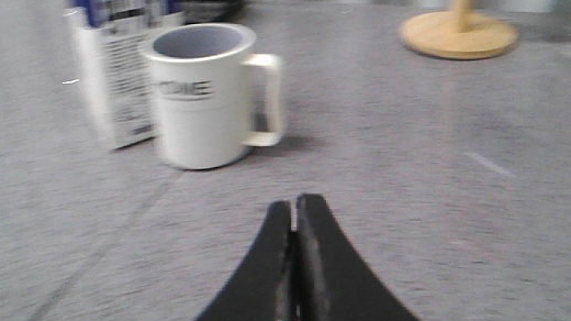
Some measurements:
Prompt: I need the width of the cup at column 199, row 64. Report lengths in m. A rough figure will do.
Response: About 0.10 meters, judging by the image.

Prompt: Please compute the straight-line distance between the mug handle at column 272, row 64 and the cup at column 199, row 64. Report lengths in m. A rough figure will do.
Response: About 0.06 meters, straight-line.

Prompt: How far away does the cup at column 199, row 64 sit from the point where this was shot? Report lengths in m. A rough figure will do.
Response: It's roughly 0.39 meters from the lens.

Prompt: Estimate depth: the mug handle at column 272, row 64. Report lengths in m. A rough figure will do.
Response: Its depth is about 0.41 meters.

